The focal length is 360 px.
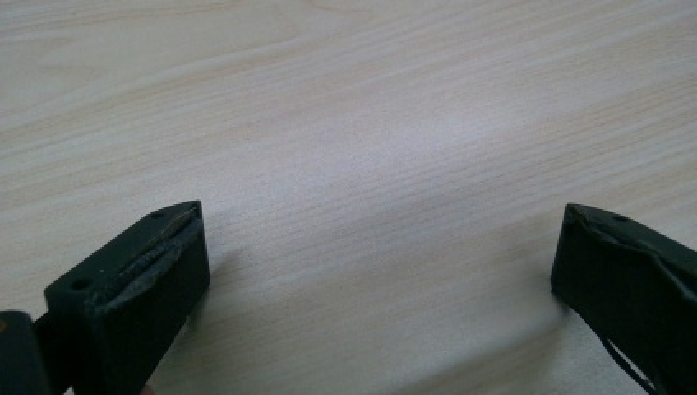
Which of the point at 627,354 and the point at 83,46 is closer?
the point at 627,354

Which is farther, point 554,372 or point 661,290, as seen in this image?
point 554,372

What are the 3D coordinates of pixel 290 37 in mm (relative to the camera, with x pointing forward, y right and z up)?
(140, -23, 63)

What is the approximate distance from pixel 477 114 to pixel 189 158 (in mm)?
99

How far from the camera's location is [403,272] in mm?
102

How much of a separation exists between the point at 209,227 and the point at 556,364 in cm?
10.4

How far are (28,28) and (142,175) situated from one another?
0.09 meters

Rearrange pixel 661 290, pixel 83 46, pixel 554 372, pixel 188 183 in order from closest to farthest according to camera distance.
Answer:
pixel 661 290 → pixel 554 372 → pixel 188 183 → pixel 83 46

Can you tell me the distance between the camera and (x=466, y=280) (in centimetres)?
10.1

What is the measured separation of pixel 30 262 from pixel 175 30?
9.8cm

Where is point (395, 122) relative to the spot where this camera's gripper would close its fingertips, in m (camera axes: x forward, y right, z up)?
(0.010, 0.006, 0.033)

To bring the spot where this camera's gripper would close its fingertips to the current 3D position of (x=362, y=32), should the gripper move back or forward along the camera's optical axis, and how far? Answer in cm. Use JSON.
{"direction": "forward", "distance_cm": 2.7}

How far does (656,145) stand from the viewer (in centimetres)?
11.5

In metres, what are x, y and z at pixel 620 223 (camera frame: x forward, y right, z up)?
(0.073, 0.056, -0.005)

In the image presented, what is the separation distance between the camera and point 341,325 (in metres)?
0.10

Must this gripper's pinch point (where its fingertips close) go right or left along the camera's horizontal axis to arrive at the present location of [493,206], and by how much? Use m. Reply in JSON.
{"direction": "right", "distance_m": 0.035}

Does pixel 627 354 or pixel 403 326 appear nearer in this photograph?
pixel 627 354

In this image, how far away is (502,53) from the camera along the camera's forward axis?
135 mm

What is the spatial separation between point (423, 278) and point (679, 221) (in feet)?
0.26

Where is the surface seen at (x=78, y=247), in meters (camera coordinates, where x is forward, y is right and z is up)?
(0.105, -0.081, -0.015)

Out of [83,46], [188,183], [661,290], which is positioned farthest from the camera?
[83,46]

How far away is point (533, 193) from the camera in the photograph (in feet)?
0.36

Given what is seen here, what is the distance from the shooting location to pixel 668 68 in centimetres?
13.0

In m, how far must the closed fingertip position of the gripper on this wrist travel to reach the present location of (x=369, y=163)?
0.02

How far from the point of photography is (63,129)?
0.12 meters

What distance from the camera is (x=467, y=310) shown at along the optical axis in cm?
9.8

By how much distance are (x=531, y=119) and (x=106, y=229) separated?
143 mm
